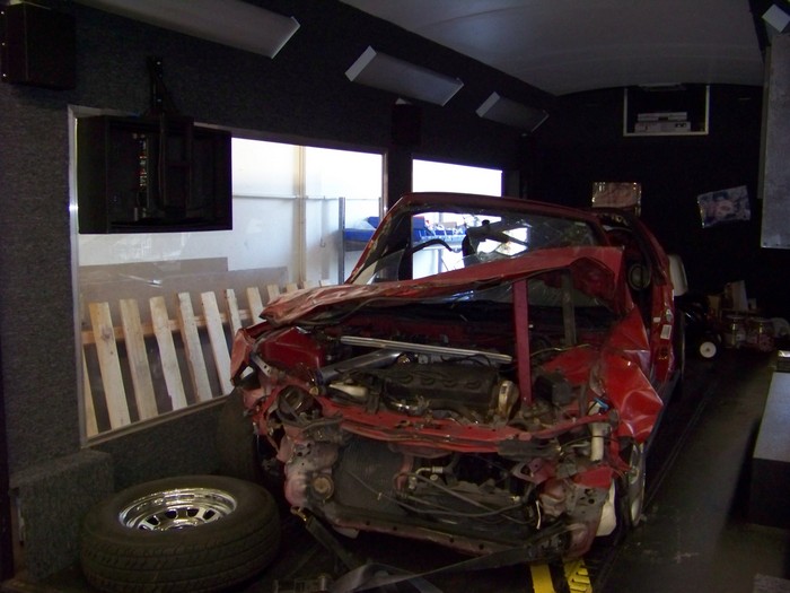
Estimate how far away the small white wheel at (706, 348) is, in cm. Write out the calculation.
Opposite edges: (708, 333), (708, 360)
True size ≈ 22.3 cm
Apparent size = 360 − 333 = 27 px
Focal length ≈ 820 px
Distance = focal length × true size ÷ apparent size = 820 × 22.3 ÷ 27 = 677.3 cm
